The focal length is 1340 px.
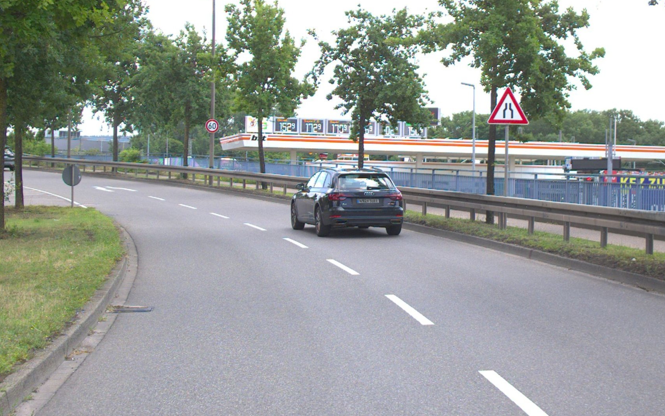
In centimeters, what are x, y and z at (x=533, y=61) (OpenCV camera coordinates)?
(406, -295, 2711)

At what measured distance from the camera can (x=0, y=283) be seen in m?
15.8

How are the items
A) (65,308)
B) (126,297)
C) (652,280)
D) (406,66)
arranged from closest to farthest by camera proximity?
(65,308)
(126,297)
(652,280)
(406,66)

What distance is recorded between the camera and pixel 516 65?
26.9 meters

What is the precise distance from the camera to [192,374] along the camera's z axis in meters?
9.92

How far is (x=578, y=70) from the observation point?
2872cm

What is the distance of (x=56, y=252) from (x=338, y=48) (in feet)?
72.3

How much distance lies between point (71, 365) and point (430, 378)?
113 inches

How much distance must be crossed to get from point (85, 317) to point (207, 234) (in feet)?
49.5

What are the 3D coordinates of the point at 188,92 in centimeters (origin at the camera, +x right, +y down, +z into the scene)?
(-691, -551, 6421)

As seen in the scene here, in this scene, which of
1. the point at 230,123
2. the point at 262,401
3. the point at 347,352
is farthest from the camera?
the point at 230,123

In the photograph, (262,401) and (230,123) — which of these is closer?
(262,401)

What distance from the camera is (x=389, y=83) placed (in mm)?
39996

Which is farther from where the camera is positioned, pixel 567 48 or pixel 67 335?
pixel 567 48

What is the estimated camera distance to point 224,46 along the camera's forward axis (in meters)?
63.5

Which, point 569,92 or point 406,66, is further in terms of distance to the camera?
point 406,66

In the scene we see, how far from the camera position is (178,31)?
63682mm

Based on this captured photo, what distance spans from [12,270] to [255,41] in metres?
34.1

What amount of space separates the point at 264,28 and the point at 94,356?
42058 mm

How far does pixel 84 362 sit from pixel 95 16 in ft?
20.0

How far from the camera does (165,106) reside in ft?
243

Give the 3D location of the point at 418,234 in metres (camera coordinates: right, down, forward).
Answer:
(1.76, 0.53, 27.34)

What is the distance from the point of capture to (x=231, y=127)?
194 ft
